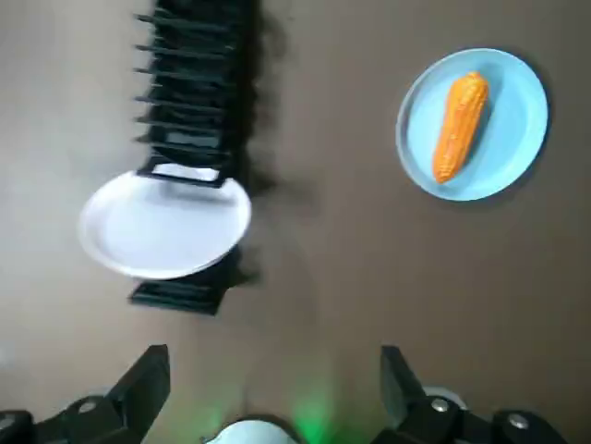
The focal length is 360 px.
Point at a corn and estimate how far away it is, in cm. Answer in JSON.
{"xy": [459, 125], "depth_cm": 42.4}
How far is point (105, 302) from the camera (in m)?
0.560
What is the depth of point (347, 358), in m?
0.580
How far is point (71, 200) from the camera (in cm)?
50.8
